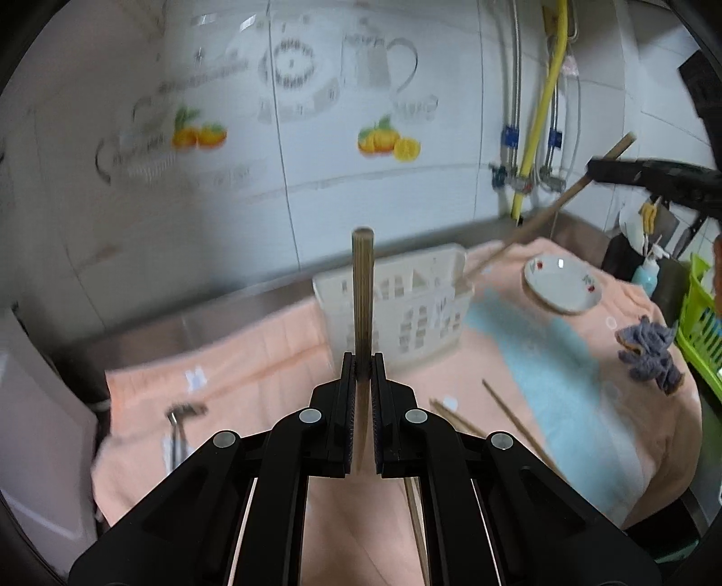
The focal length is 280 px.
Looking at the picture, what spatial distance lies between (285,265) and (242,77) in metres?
0.258

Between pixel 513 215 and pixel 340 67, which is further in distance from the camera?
pixel 513 215

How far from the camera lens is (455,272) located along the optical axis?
367 millimetres

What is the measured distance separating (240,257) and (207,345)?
0.138 metres

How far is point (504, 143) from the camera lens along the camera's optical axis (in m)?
0.414

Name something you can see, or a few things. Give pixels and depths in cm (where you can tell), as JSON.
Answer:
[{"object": "cream perforated plastic utensil holder", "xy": [406, 311], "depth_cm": 29.6}, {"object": "crumpled grey-purple cloth", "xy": [650, 352]}, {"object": "metal ladle-like utensil", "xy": [178, 424], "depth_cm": 26.8}, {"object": "peach-and-light-blue towel", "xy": [271, 356], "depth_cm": 36.0}, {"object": "brown wooden chopstick", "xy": [362, 289], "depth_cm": 10.0}, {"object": "lime-green plastic basket", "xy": [704, 325]}]

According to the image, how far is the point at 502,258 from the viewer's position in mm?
524

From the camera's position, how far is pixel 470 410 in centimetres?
31.0

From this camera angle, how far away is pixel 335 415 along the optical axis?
0.083m

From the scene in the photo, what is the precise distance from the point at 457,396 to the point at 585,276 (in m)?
0.425

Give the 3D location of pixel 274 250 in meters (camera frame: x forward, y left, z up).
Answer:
(0.357, 0.120, 0.055)

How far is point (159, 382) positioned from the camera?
323 mm

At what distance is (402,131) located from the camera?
337 mm

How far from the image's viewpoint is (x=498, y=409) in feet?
1.001

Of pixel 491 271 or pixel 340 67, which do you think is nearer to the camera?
pixel 340 67

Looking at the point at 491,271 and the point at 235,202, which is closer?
the point at 235,202

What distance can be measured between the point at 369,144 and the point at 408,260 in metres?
0.164

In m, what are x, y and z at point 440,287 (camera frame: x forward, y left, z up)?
(0.294, -0.083, 0.004)
